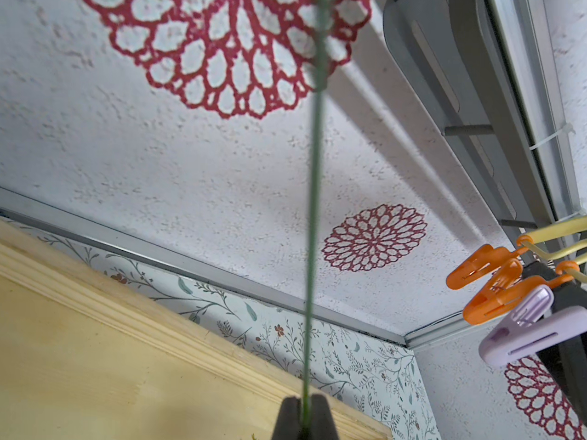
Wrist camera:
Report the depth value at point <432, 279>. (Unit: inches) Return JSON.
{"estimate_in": 24}
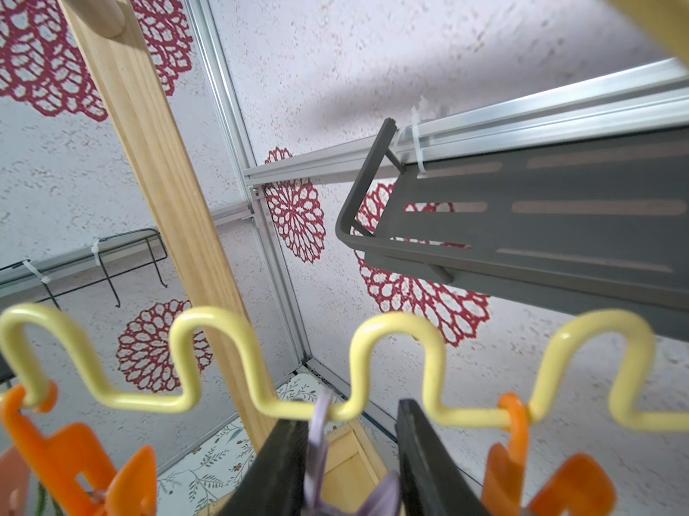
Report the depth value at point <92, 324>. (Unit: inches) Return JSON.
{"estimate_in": 20}
